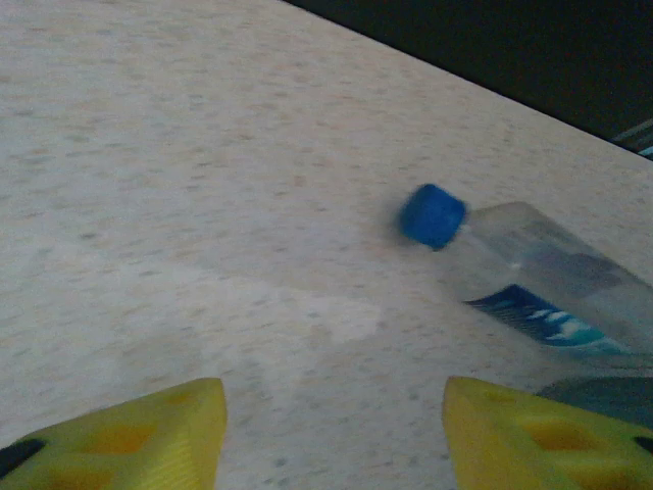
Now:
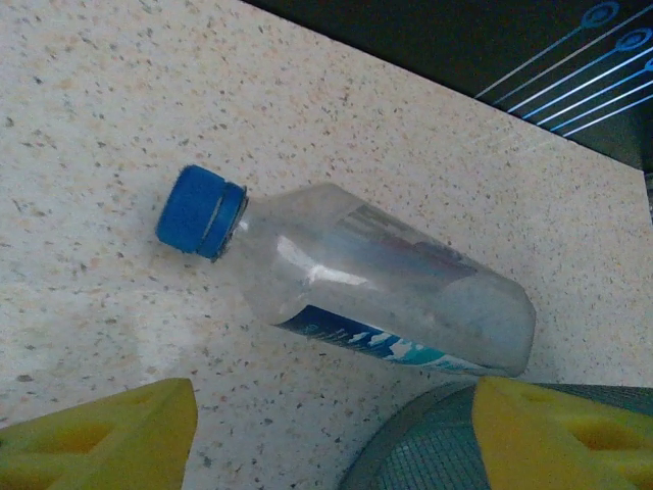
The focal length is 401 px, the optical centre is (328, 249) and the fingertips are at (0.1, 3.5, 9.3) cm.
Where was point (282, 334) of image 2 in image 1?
[465, 312]
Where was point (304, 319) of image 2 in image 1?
[501, 296]
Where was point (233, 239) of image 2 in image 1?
[454, 237]
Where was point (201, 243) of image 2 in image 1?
[438, 238]
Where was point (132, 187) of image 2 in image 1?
[370, 197]
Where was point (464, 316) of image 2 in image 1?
[620, 309]
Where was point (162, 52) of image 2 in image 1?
[390, 105]
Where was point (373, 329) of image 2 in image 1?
[555, 307]
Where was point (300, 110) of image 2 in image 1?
[477, 149]
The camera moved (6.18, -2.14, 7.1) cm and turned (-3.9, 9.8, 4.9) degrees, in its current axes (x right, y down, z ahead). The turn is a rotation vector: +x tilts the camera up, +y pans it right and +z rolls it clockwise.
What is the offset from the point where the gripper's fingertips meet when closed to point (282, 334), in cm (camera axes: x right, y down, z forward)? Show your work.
In image 1: (465, 312)
Lens distortion: small
Corrected for the turn = (465, 312) rotated by (3.9, -9.8, -4.9) degrees = (395, 274)
Parallax in x = 395 − 282 = 113 px
Pixels from centre = 395 − 328 = 67 px
Depth = (focal length × move right − pixels from centre × move ahead) / parallax = (401 × 6.18 − 67 × 7.1) / 113 = (2478.18 − 475.7) / 113 = 2002.48 / 113 = 17.7 cm
Right of the camera = (x − centre x) × depth / focal length = (282 − 328) × 17.7 / 401 = -2.0 cm
Down from the camera = (y − centre y) × depth / focal length = (334 − 249) × 17.7 / 401 = 3.8 cm
Offset = (right, down, depth) − fingertips = (-2.0, 3.8, 17.7) − (0.1, 3.5, 9.3) = (-2.1, 0.3, 8.4) cm
Between the fingers? no
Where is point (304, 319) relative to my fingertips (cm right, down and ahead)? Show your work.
In image 1: (501, 296)
Lens distortion: small
Corrected for the turn = (501, 296) rotated by (3.9, -9.8, -4.9) degrees = (426, 255)
Parallax in x = 426 − 304 = 122 px
Pixels from centre = 426 − 328 = 98 px
Depth = (focal length × move right − pixels from centre × move ahead) / parallax = (401 × 6.18 − 98 × 7.1) / 122 = (2478.18 − 695.8) / 122 = 1782.38 / 122 = 14.6 cm
Right of the camera = (x − centre x) × depth / focal length = (304 − 328) × 14.6 / 401 = -0.9 cm
Down from the camera = (y − centre y) × depth / focal length = (319 − 249) × 14.6 / 401 = 2.5 cm
Offset = (right, down, depth) − fingertips = (-0.9, 2.5, 14.6) − (0.1, 3.5, 9.3) = (-1.0, -1.0, 5.3) cm
Between the fingers? no
